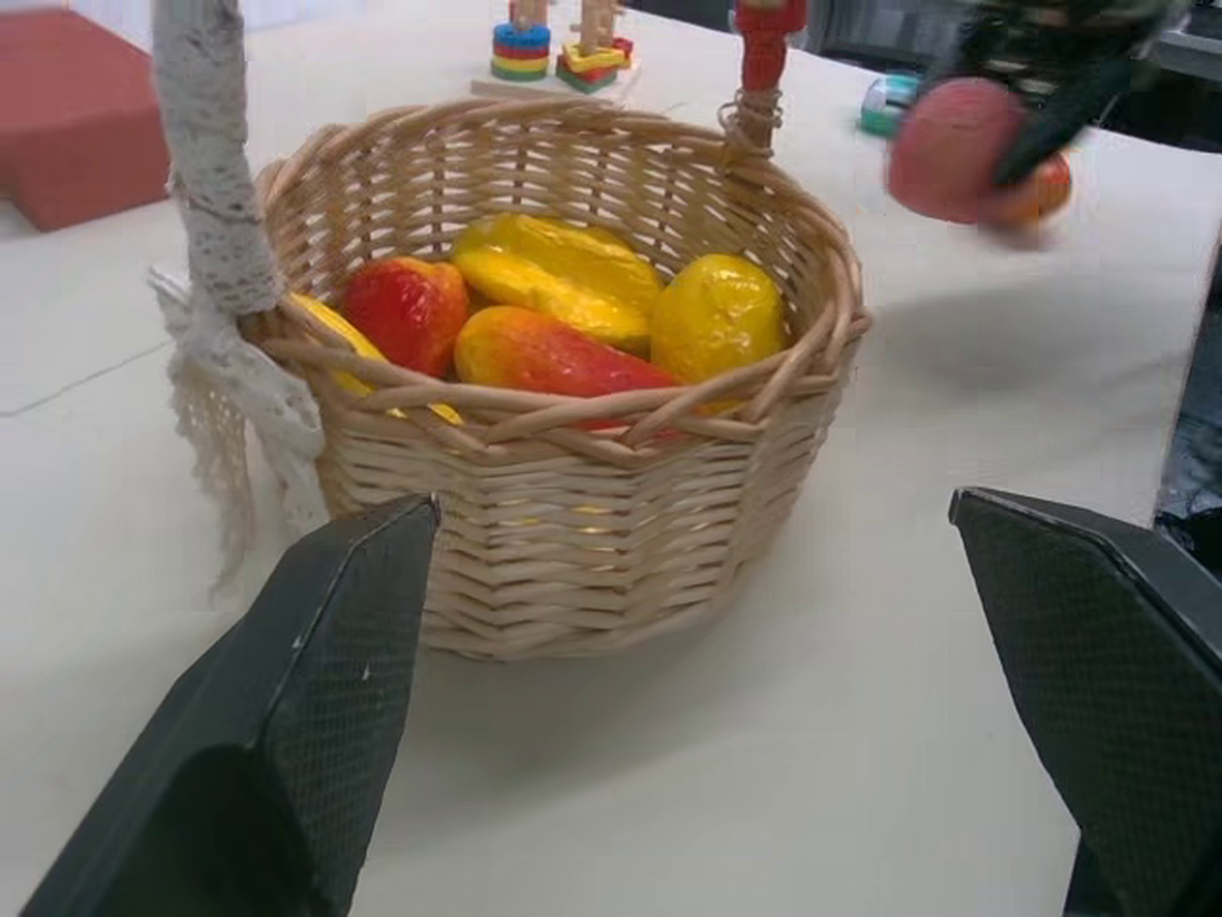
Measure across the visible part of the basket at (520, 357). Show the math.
Actual span ≈ 18.0 cm
Edges: (160, 296), (832, 410)
Apparent span = √((832 − 160)² + (410 − 296)²) = 682 px
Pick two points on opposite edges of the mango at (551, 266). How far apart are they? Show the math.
Actual span ≈ 8.4 cm
Edges: (462, 233), (653, 305)
Apparent span = √((653 − 462)² + (305 − 233)²) = 204 px
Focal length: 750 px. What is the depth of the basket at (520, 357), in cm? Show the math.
Depth = focal length × actual span ÷ apparent span = 750 × 18.0 ÷ 682 = 19.8 cm
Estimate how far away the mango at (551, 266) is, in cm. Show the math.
Depth = focal length × actual span ÷ apparent span = 750 × 8.4 ÷ 204 = 30.9 cm
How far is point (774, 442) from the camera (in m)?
0.198
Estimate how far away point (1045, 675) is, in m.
0.081
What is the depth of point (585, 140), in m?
0.307
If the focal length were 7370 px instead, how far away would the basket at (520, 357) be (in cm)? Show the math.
Depth = focal length × actual span ÷ apparent span = 7370 × 18.0 ÷ 682 = 194.5 cm
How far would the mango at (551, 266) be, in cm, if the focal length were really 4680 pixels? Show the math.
Depth = focal length × actual span ÷ apparent span = 4680 × 8.4 ÷ 204 = 192.7 cm
